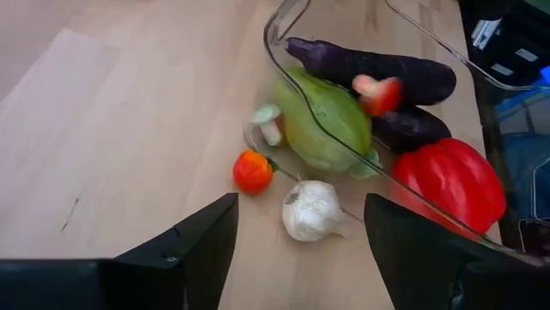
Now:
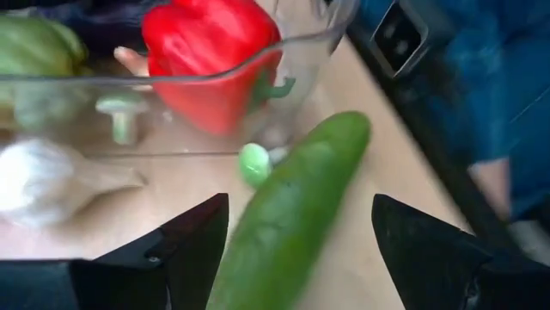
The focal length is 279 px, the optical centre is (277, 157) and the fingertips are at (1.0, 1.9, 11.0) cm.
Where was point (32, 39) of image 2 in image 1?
[364, 120]
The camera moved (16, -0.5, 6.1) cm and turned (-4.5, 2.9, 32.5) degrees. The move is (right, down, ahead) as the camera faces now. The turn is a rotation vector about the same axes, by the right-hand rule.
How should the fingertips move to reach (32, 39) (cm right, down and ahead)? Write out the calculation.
Match in image 1: (364, 120)
Lens distortion: small
Without the rotation = (364, 120) rotated by (4.5, -2.9, -32.5) degrees = (311, 61)
Parallax in x = 311 - 32 = 279 px
Pixels from centre = 311 - 277 = 34 px
Depth = (focal length * move right - pixels from centre * move ahead) / parallax = (279 * 16 - 34 * 6.1) / 279 = (4464 - 207.4) / 279 = 4256.6 / 279 = 15.3 cm
Right of the camera: about -13.6 cm
Down from the camera: about -6.5 cm
From the fingertips = (right, down, depth) - fingertips = (-13.6, -6.5, 15.3) - (1.0, 1.9, 11.0) = (-14.6, -8.4, 4.3) cm
Between the fingers? no
